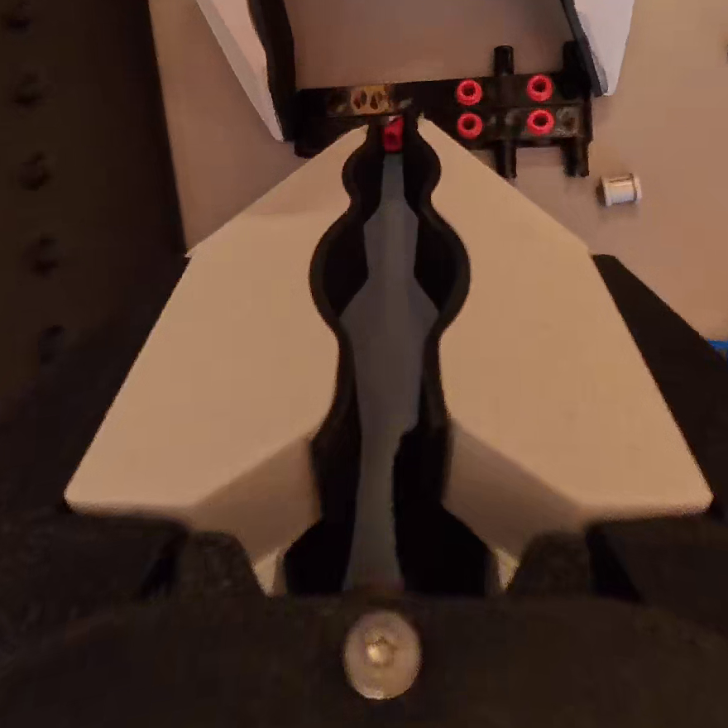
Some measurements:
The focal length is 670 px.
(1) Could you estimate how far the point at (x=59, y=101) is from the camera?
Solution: 159 millimeters
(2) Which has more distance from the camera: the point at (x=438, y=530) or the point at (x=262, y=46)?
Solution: the point at (x=438, y=530)
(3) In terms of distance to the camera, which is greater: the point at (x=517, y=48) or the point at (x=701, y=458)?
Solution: the point at (x=517, y=48)
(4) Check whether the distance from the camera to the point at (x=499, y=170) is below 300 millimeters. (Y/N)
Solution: Y
